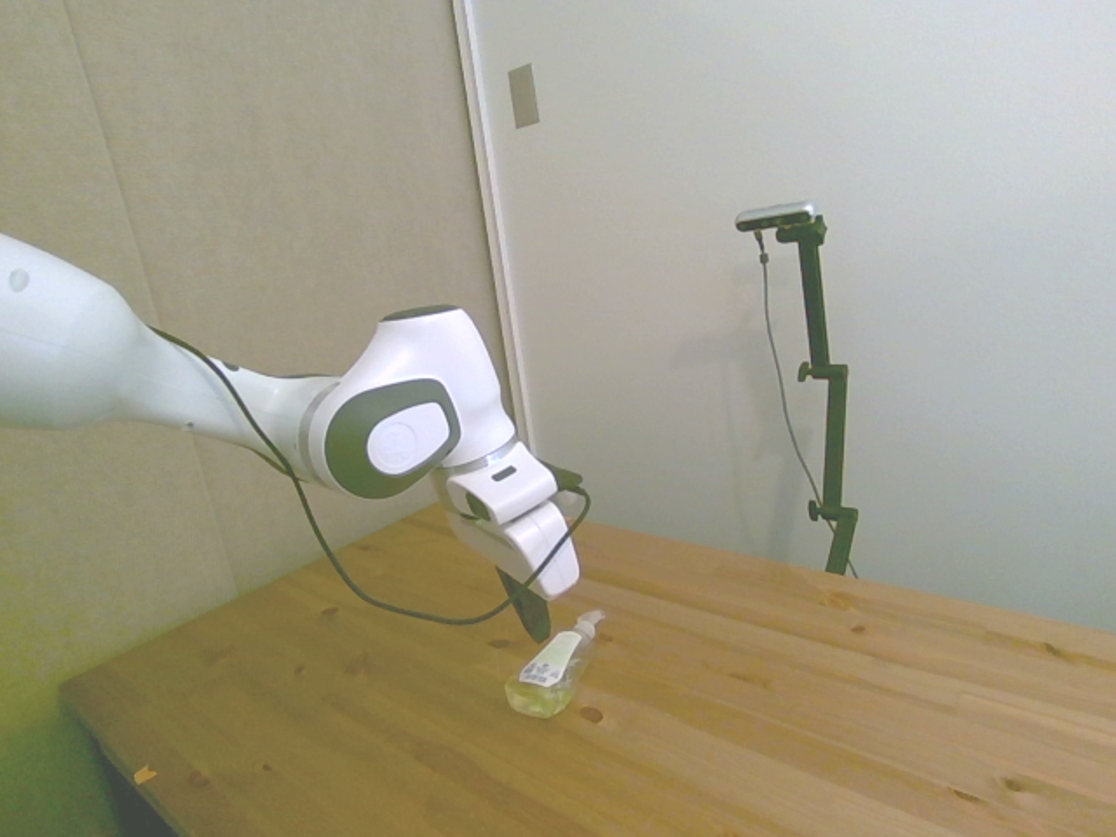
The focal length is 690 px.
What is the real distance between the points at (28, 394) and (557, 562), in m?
0.37
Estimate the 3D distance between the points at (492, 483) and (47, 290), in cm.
32.3
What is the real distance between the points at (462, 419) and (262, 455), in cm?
18.0
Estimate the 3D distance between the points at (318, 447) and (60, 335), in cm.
17.6
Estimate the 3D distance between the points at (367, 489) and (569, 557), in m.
0.18
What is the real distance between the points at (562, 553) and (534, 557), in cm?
2.6
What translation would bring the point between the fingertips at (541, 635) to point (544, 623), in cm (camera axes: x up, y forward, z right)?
1.6, -1.3, 0.4
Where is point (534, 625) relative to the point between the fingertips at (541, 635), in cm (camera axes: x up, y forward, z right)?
1.7, -2.1, -0.6
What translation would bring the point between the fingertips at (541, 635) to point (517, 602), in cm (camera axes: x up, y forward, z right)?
3.8, -1.7, -2.4
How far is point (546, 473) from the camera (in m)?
0.58
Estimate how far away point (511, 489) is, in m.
0.56
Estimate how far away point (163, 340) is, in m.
0.50
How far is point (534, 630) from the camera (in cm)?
67.6
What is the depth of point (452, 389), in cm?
55.8
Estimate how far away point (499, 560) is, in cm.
63.9
